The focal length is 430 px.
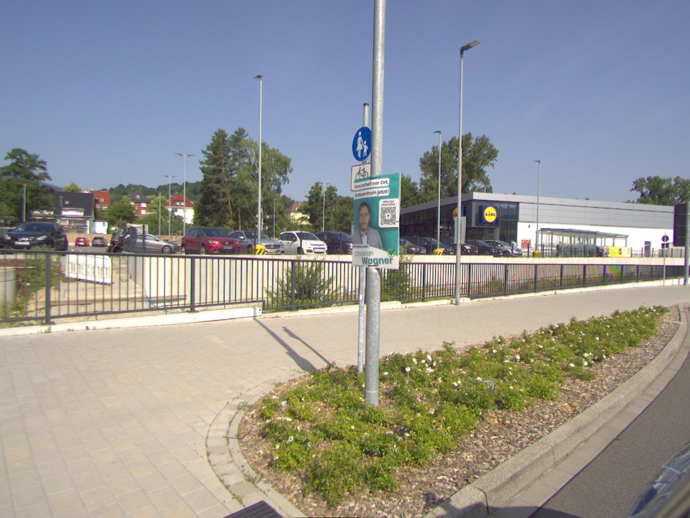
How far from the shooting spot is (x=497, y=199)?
4985 centimetres

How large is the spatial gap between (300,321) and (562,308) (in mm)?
8958

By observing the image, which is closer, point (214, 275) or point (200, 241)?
point (214, 275)

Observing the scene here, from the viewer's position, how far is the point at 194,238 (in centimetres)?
1719

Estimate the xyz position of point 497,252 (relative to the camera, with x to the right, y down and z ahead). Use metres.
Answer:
(12.36, -0.48, 35.19)

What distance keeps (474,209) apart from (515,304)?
119 ft

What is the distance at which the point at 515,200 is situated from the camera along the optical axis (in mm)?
50986

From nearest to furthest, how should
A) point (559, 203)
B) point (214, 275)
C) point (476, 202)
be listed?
point (214, 275) < point (476, 202) < point (559, 203)

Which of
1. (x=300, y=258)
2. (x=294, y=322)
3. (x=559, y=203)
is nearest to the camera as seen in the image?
(x=294, y=322)

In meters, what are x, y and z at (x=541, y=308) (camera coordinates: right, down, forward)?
(6.17, 1.50, 13.71)

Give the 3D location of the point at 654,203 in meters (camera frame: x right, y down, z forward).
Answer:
(41.36, -7.08, 58.65)

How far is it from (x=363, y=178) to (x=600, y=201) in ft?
199

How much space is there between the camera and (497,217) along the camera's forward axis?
49549 mm

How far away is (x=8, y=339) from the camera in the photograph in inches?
245

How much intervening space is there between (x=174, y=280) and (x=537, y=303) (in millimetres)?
13471

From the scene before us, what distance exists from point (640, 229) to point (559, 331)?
200 ft

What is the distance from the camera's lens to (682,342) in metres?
8.13

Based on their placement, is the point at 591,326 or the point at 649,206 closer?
the point at 591,326

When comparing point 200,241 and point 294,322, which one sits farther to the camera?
point 200,241

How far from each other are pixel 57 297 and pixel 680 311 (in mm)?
20082

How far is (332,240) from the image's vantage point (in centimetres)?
2202

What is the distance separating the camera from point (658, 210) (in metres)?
59.1

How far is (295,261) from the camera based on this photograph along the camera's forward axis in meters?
10.2
